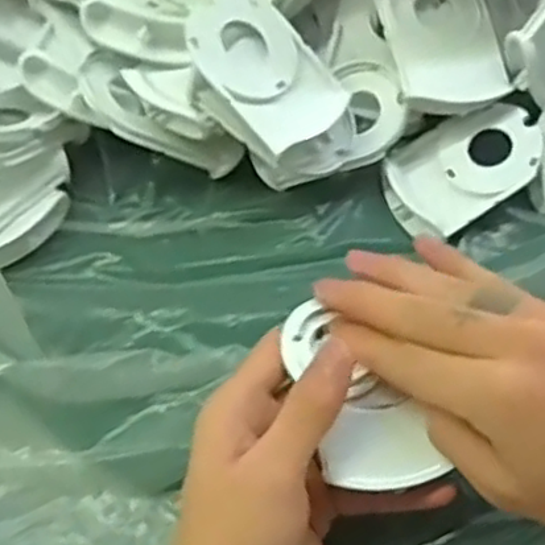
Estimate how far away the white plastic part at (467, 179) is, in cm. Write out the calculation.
Endpoints: (391, 212), (538, 125)
True span ≈ 8.8 cm
Span in the image = √((538 − 391)² + (212 − 125)²) = 171 px
Focal length ≈ 820 px
Distance from the camera = focal length × true span / span in the image = 820 × 8.8 / 171 = 42.2 cm
